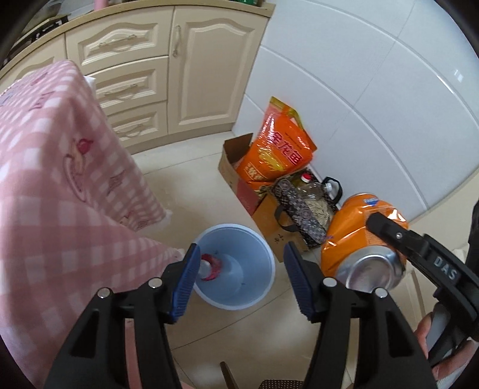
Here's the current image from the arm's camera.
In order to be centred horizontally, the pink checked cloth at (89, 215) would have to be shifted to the right.
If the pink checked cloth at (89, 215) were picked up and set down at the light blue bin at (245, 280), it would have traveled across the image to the right.
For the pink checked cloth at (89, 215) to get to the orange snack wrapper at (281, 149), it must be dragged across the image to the right.
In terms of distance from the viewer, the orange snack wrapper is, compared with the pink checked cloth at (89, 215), farther.
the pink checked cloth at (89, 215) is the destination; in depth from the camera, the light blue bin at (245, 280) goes closer
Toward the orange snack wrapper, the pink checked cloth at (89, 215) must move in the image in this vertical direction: up.
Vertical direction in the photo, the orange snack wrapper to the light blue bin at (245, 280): down.
